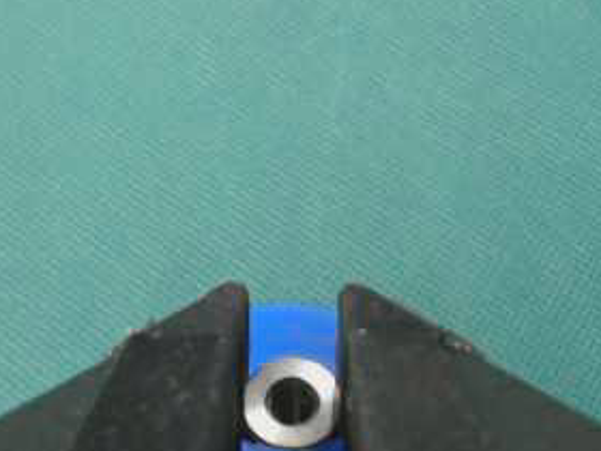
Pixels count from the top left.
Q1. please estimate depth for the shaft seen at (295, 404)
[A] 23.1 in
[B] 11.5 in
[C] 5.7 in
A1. C

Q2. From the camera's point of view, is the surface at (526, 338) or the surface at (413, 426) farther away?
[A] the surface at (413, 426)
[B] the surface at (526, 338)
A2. B

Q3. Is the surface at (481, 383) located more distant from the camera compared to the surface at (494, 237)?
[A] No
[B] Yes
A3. A

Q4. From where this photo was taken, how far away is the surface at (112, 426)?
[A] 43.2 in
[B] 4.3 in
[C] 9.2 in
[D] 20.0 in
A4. B

